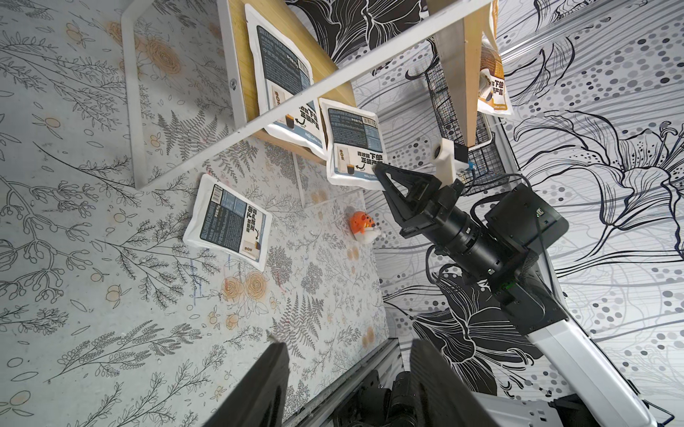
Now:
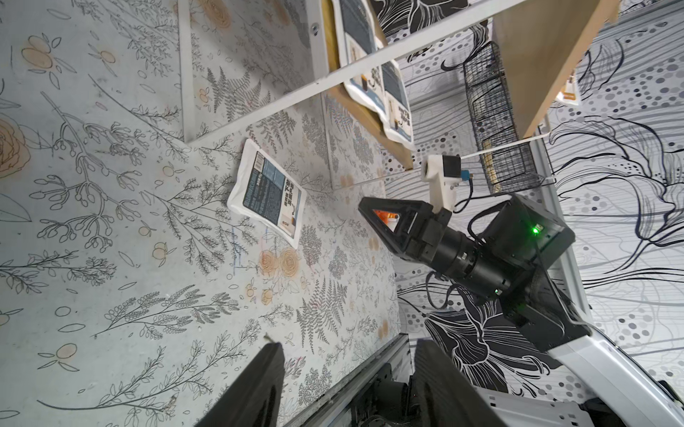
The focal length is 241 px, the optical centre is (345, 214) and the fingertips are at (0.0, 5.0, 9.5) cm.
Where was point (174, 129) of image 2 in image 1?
[125, 177]
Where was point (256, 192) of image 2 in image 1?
[214, 223]
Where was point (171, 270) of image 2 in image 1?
[126, 310]
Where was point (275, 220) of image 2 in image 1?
[237, 248]
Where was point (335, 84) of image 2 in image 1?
[256, 131]
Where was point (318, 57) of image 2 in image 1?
[237, 108]
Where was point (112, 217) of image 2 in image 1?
[62, 269]
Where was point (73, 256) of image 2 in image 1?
[24, 310]
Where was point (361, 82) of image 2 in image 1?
[286, 122]
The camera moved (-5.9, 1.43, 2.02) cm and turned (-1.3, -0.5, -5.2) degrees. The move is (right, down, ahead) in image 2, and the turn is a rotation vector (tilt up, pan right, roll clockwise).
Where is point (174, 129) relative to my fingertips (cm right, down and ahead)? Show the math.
In image 1: (125, 177)
Lens distortion: small
With the camera's turn undone = (125, 177) rotated by (1.3, 0.5, 5.2) degrees = (132, 152)
Shift in x = 132 - 174 = -42 px
Pixels from centre = 132 - 345 = -213 px
Depth = (focal length × move right - pixels from centre × move ahead) / shift = (241 × (-5.9) - (-213) × 2.02) / (-42) = (-1421.9 - (-430.26)) / (-42) = -991.64 / (-42) = 23.6 cm
Right of the camera ≈ -16.8 cm
Down from the camera ≈ -7.9 cm
Offset = (right, down, depth) - fingertips = (-16.8, -7.9, 23.6) - (0.0, 5.0, 9.5) = (-16.8, -12.9, 14.1) cm
If I closed now, would that point be between the fingertips? no
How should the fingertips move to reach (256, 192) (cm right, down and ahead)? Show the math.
In image 1: (214, 223)
Lens distortion: small
With the camera's turn undone = (214, 223) rotated by (1.3, 0.5, 5.2) degrees = (217, 206)
Shift in x = 217 - 256 = -39 px
Pixels from centre = 217 - 345 = -128 px
Depth = (focal length × move right - pixels from centre × move ahead) / shift = (241 × (-5.9) - (-128) × 2.02) / (-39) = (-1421.9 - (-258.56)) / (-39) = -1163.34 / (-39) = 29.8 cm
Right of the camera = (x - centre x) × depth / focal length = (256 - 345) × 29.8 / 241 = -11.0 cm
Down from the camera = (y - centre y) × depth / focal length = (192 - 214) × 29.8 / 241 = -2.7 cm
Offset = (right, down, depth) - fingertips = (-11.0, -2.7, 29.8) - (0.0, 5.0, 9.5) = (-11.0, -7.7, 20.3) cm
If I closed now, would that point be between the fingertips? no
